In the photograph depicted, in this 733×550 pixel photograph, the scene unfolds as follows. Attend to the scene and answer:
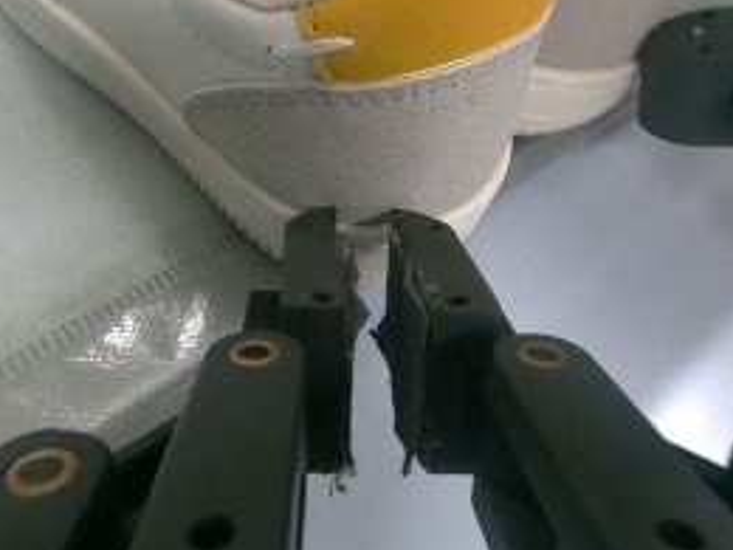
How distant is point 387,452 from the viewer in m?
0.129

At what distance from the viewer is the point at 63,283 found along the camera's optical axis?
0.124 meters

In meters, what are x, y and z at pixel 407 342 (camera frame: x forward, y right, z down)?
(0.089, 0.006, 0.010)

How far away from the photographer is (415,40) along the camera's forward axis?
8.1cm

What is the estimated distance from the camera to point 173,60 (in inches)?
3.80

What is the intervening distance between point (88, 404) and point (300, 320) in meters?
0.062

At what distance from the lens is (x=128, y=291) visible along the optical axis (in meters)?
0.127

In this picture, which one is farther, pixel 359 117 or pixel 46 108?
pixel 46 108

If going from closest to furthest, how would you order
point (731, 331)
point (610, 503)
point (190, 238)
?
point (610, 503) → point (190, 238) → point (731, 331)

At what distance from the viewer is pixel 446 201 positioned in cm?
10.5

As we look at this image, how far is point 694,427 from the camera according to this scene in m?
0.152

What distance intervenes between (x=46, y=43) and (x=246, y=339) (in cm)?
10.5

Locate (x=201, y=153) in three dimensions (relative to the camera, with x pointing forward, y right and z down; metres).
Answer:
(0.110, -0.030, -0.022)

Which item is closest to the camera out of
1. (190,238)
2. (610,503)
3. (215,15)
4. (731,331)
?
(610,503)

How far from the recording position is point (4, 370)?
0.114m

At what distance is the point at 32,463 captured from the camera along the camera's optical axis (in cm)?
5.9

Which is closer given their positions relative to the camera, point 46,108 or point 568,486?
point 568,486

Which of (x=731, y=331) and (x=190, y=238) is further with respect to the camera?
(x=731, y=331)

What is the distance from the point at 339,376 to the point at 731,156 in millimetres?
168

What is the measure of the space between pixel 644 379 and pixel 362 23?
115 millimetres

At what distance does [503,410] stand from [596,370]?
1.2 cm

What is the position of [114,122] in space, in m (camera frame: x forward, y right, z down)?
(0.141, -0.060, -0.036)
